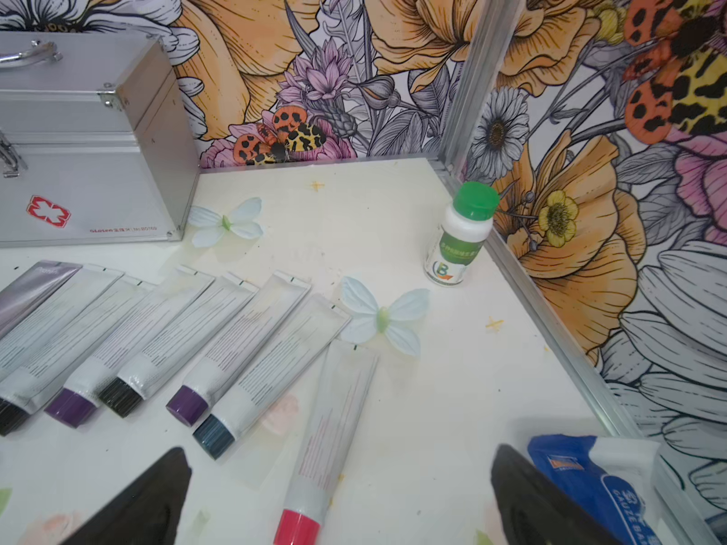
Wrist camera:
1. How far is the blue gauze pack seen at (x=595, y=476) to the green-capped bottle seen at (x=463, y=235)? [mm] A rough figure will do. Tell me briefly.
Roughly 227 millimeters.
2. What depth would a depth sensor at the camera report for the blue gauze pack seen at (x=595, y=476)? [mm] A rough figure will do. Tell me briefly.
The camera is 259 millimeters from the blue gauze pack seen at (x=595, y=476).
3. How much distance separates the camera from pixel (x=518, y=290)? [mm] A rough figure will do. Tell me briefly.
About 435 millimeters.
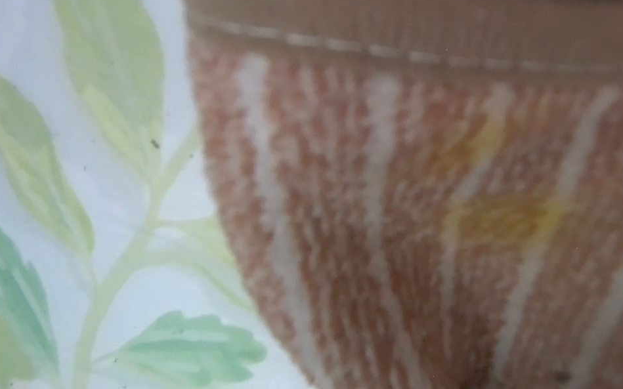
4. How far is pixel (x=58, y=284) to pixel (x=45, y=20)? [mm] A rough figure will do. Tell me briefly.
Roughly 67 millimeters.
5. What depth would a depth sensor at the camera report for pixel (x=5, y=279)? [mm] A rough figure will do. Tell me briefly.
The camera is 154 millimeters from pixel (x=5, y=279).
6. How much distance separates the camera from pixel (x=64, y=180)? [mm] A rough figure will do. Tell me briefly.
About 130 millimeters.
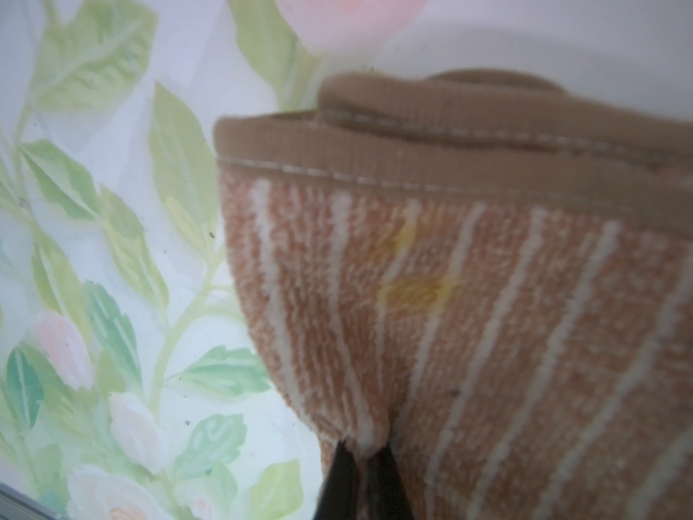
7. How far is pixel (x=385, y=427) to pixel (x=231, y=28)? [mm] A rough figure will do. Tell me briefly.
Roughly 112 millimeters.
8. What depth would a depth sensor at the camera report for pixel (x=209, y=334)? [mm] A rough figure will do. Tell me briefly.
The camera is 121 millimeters from pixel (x=209, y=334).
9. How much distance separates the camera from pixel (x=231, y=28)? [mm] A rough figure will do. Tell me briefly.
About 86 millimeters.
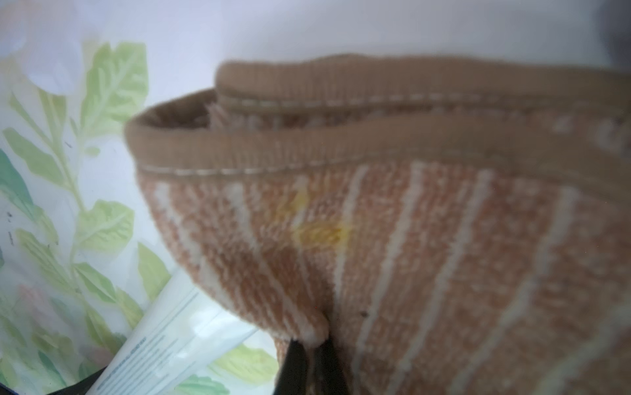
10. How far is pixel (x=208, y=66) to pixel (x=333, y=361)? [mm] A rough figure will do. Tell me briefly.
Roughly 107 millimeters.
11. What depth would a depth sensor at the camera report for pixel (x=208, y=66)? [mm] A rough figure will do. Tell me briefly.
The camera is 84 millimeters from pixel (x=208, y=66).
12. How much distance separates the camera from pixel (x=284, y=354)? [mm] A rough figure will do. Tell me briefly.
About 84 millimeters.
